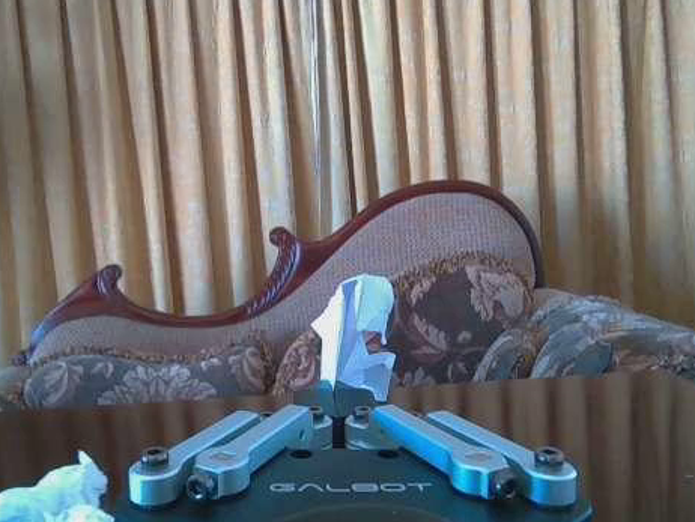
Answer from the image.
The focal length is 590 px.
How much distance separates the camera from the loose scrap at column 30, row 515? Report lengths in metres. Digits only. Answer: 0.405
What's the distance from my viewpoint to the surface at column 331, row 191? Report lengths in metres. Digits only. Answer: 2.395
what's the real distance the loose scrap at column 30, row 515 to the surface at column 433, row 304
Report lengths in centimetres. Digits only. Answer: 129.7
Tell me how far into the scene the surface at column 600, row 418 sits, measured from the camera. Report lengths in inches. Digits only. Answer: 22.7
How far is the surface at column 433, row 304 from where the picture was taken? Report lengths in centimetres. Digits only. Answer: 161.6
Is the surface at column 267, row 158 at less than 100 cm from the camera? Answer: no
